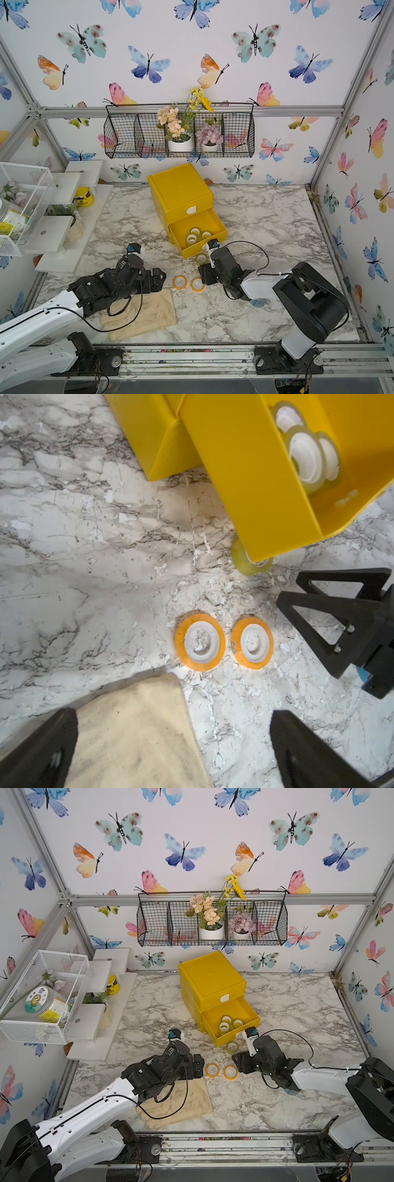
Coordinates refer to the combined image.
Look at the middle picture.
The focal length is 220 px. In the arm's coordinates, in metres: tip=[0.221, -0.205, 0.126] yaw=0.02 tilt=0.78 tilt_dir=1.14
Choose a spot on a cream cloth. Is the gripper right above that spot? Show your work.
Cream cloth: at (128, 734)
Where the gripper would land: (123, 682)
Error right in the image ≈ 0.004 m
Error up in the image ≈ -0.039 m
Image right, in the arm's axes = (cos(yaw), sin(yaw)) = (cos(0.02), sin(0.02)) = (1.000, 0.020)
Image up, in the arm's axes = (-sin(yaw), cos(yaw)) = (-0.020, 1.000)
Move = error right · image right + error up · image up = 0.004 · (1.000, 0.020) + (-0.039) · (-0.020, 1.000) = (0.005, -0.039) m
New position = tip + move = (0.221, -0.205) + (0.005, -0.039) = (0.226, -0.244) m
Length of the move = √(0.005² + (-0.039)²) = 0.039 m
Lined up (within 0.02 m)? 0.039 ≥ 0.02, so no
